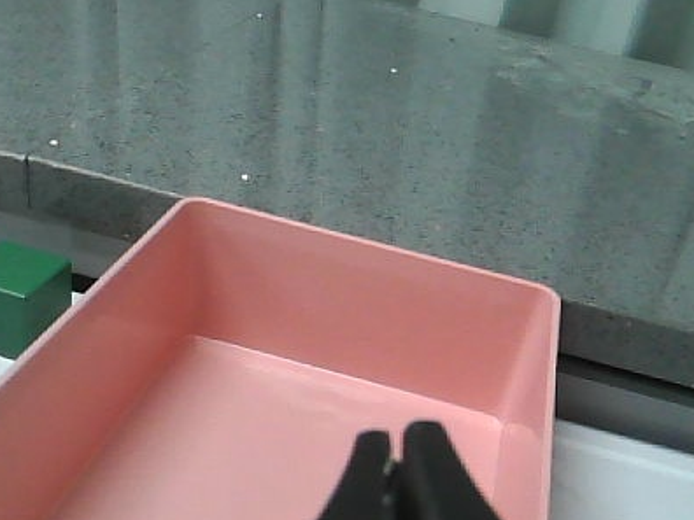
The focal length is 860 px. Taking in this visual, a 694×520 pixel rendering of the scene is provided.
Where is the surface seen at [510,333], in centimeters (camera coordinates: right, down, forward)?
(10.1, 4.6, 52.9)

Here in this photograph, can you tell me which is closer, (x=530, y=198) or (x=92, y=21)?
(x=530, y=198)

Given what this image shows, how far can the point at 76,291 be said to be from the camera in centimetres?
60.1

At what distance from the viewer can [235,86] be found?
744mm

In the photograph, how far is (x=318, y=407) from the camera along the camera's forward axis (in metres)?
0.54

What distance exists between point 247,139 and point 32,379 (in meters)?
0.30

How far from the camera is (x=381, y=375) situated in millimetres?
564

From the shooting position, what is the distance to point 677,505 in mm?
523

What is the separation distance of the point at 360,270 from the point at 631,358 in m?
0.18

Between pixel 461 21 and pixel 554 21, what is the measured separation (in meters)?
0.14

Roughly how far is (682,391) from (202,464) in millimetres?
305

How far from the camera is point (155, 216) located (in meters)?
0.57

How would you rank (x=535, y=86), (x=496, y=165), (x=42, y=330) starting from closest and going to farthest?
(x=42, y=330), (x=496, y=165), (x=535, y=86)

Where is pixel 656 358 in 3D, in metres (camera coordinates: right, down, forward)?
(0.193, 0.061, 0.529)

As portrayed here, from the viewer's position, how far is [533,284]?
515mm

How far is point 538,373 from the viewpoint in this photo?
0.48 metres

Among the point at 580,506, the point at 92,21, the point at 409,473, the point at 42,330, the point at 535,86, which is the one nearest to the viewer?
the point at 409,473

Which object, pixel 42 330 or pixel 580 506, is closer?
pixel 580 506

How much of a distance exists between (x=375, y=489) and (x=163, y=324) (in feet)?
1.49

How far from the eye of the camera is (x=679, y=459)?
0.56 meters

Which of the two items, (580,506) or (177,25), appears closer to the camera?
(580,506)

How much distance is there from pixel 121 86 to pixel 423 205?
26.9 centimetres

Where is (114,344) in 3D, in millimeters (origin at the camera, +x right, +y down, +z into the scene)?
(-124, 45, 472)
